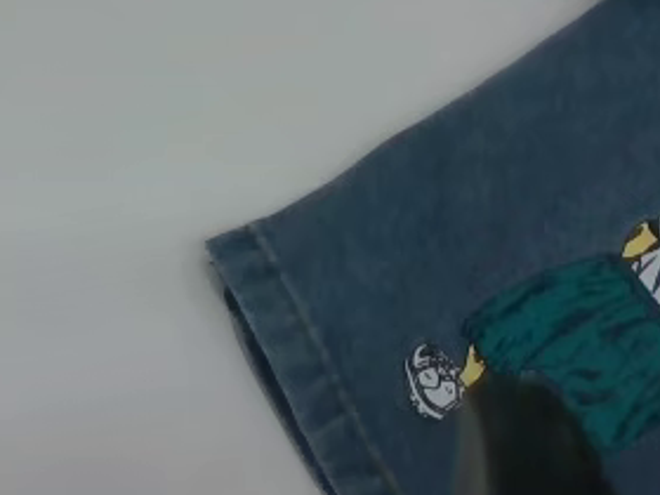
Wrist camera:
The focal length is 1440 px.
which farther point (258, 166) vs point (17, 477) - Point (258, 166).
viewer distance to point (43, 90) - 52.3 centimetres.
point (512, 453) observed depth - 12.0 centimetres.
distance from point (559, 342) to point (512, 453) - 37.2 centimetres.
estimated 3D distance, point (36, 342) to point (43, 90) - 10.5 centimetres.
